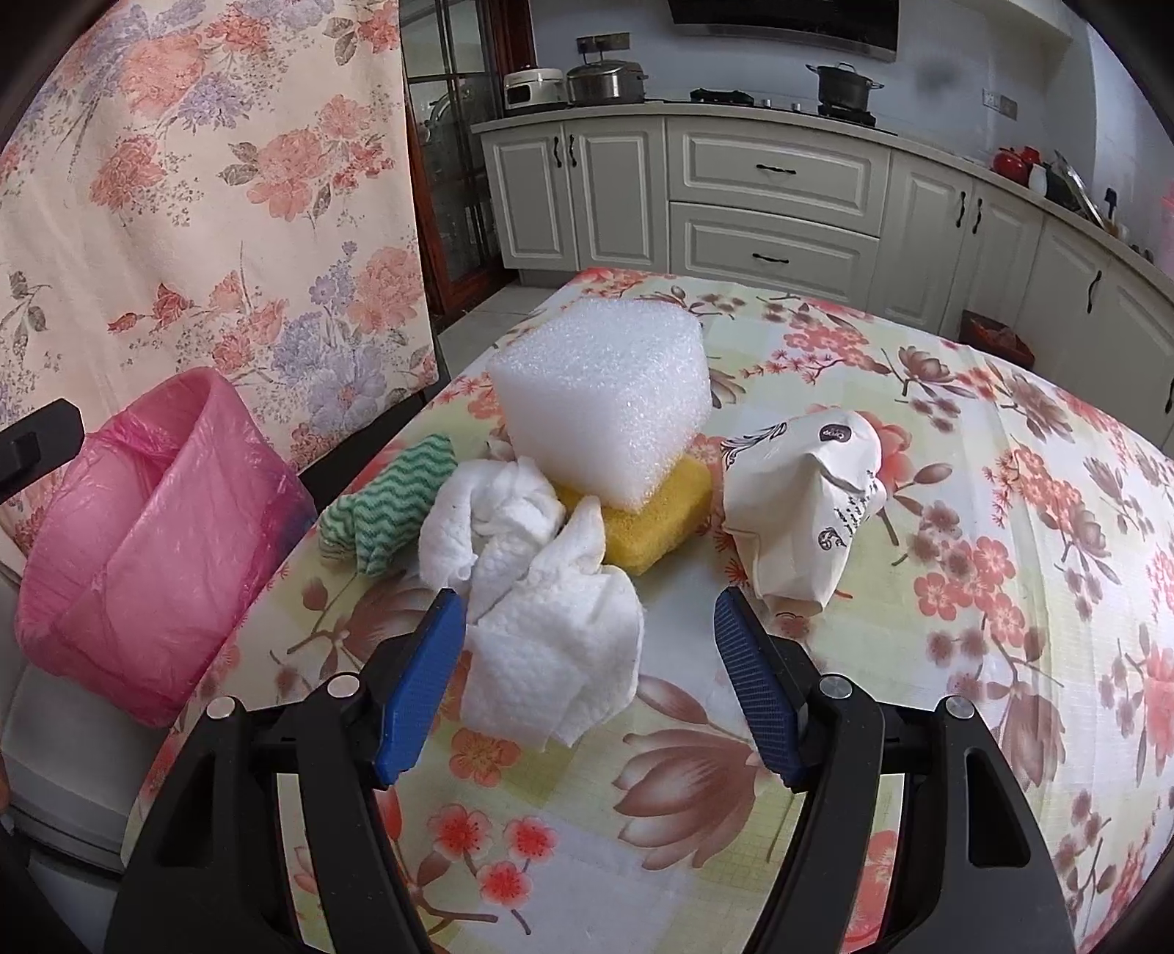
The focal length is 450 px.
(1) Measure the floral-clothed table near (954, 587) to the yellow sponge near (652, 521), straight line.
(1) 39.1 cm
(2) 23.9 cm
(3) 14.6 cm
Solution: 3
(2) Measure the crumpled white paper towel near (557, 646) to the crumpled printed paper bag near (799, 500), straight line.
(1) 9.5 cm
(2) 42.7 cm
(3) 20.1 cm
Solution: 1
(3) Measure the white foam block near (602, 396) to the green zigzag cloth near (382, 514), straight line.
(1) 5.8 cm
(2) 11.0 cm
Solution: 2
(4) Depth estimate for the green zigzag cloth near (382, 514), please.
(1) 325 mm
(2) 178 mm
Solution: 2
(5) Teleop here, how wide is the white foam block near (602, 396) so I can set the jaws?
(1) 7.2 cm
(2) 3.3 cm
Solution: 1
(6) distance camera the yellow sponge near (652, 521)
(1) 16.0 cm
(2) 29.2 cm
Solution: 1
